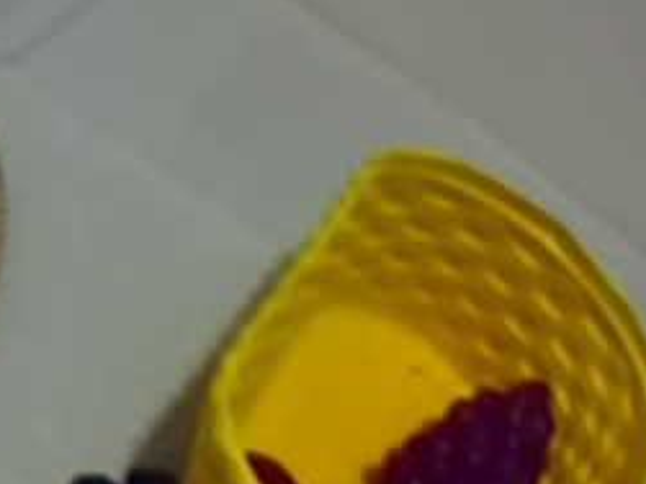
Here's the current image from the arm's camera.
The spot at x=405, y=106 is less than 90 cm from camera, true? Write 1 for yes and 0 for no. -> 1
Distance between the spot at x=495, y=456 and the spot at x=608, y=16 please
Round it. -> About 30 cm.
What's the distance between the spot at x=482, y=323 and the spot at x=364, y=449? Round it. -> About 9 cm.
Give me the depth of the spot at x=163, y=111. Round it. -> About 52 cm.
